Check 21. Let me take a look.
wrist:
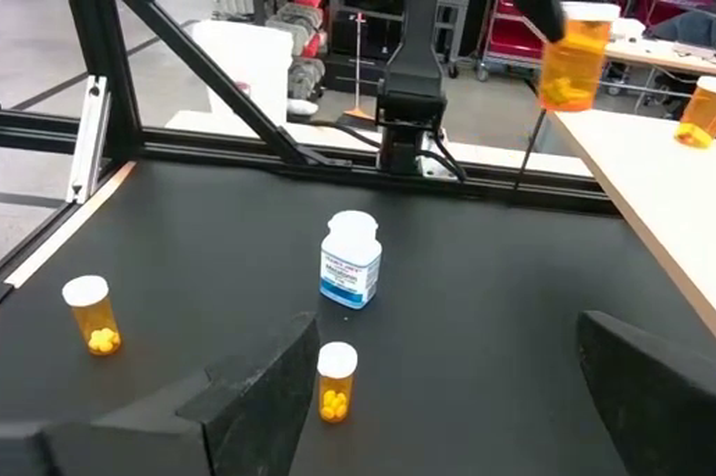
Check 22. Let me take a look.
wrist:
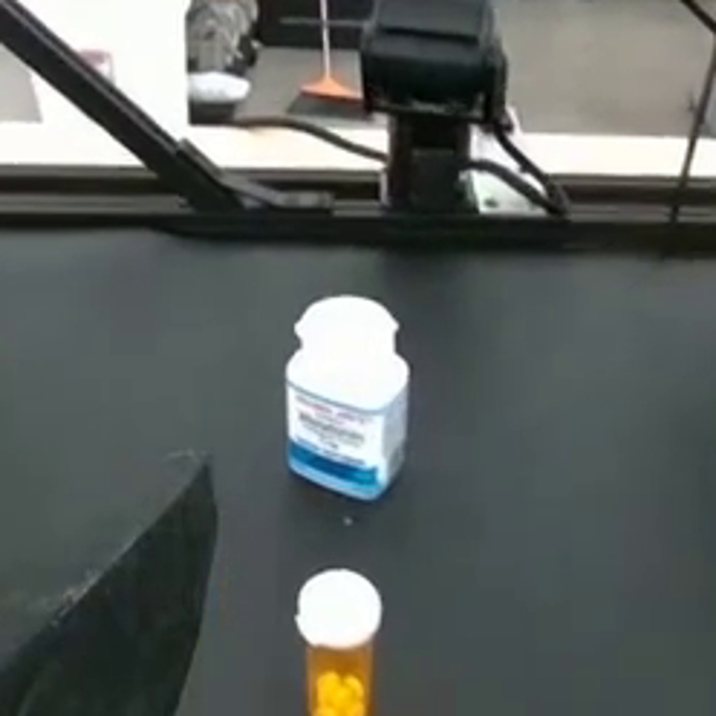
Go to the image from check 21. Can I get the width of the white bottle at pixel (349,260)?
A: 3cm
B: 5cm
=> B
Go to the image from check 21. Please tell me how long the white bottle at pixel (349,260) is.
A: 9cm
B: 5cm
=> A
